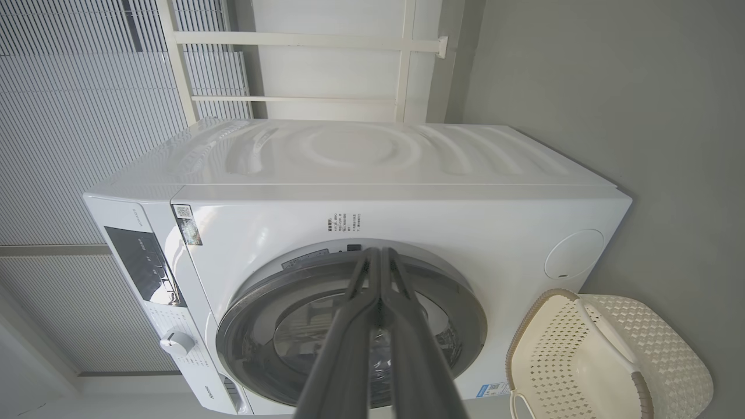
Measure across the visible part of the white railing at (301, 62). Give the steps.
Physical size ≈ 89.0 cm
Edge pixels: (170, 62), (409, 62)
Apparent size = 409 - 170 = 239 px
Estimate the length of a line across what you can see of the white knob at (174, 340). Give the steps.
Physical size ≈ 5.4 cm
Edge pixels: (166, 333), (187, 352)
Apparent size = √((187 - 166)² + (352 - 333)²) = 28 px
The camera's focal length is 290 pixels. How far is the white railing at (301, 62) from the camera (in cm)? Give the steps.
Depth = focal length × physical size / apparent size = 290 × 89.0 / 239 = 108.0 cm
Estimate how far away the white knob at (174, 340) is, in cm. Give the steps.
Depth = focal length × physical size / apparent size = 290 × 5.4 / 28 = 55.9 cm
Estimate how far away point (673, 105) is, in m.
0.396
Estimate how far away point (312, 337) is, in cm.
54.7
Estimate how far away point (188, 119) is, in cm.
110.5
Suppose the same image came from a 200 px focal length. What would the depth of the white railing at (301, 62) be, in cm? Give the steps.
Depth = focal length × physical size / apparent size = 200 × 89.0 / 239 = 74.5 cm
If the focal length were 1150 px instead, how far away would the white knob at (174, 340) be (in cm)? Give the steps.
Depth = focal length × physical size / apparent size = 1150 × 5.4 / 28 = 221.8 cm
